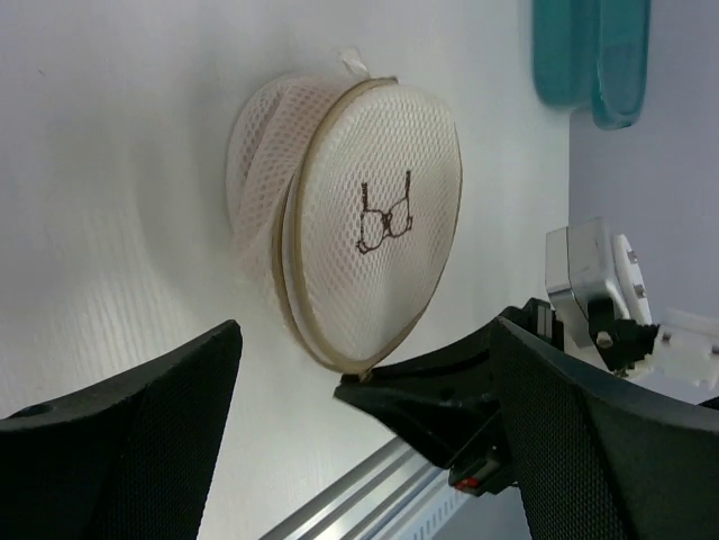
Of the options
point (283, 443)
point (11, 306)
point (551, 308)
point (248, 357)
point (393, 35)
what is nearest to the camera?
point (11, 306)

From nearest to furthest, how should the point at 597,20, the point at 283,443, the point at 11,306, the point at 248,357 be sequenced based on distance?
the point at 11,306 → the point at 248,357 → the point at 283,443 → the point at 597,20

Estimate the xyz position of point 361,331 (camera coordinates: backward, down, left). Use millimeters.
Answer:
(-238, 32, 2)

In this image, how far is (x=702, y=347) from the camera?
0.485 feet

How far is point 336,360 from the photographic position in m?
0.23

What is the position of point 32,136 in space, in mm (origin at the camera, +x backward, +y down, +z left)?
(-190, -59, 145)

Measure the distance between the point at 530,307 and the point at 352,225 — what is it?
0.332 feet

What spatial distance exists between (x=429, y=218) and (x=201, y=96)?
14.5cm

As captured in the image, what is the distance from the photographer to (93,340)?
0.704ft

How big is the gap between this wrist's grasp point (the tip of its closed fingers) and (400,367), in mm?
118

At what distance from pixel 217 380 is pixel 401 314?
0.15 metres

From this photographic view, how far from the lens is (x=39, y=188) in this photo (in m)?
0.19

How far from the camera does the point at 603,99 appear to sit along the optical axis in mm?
501

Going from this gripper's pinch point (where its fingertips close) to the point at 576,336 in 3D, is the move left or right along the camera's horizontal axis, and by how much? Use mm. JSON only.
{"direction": "right", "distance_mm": 85}

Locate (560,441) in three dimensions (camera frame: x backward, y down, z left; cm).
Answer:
(-9.4, 3.6, -4.2)

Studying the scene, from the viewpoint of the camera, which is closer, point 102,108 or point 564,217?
point 102,108

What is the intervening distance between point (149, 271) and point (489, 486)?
0.703ft

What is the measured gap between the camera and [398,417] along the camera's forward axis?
259 mm

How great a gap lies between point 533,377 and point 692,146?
701 mm

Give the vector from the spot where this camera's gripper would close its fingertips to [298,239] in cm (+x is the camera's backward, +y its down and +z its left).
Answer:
(-4.4, -3.3, 2.8)

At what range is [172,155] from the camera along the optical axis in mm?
235

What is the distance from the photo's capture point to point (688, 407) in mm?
79

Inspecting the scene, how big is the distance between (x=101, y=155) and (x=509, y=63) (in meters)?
0.46

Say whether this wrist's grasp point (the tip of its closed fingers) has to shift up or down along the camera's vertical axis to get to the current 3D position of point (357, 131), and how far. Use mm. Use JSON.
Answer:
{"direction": "up", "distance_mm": 84}

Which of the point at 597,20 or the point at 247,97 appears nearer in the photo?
the point at 247,97

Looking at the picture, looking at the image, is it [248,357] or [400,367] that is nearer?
[400,367]

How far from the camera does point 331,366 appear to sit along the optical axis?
236 millimetres
